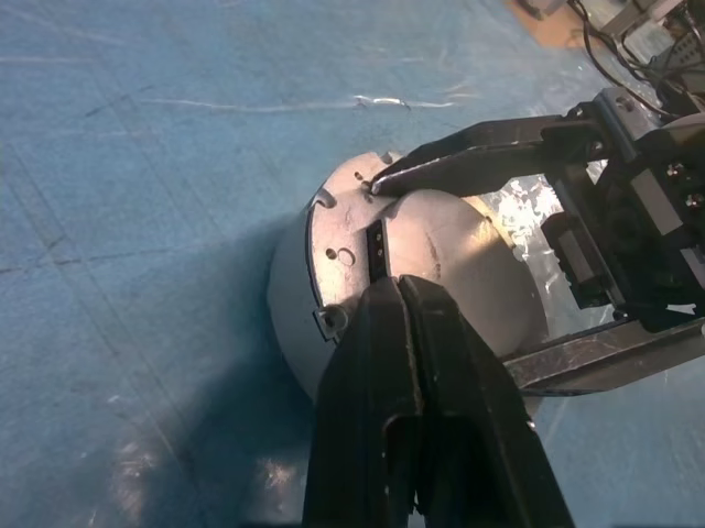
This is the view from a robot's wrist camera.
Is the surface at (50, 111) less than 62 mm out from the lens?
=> nope
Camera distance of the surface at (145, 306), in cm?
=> Close to 11.4 cm.
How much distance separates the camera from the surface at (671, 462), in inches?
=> 7.8 in.
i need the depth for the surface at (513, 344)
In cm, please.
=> About 12.0 cm.
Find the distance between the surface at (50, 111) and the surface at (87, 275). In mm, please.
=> It comes to 56 mm.
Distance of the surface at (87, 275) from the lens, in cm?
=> Roughly 10.9 cm from the viewpoint.
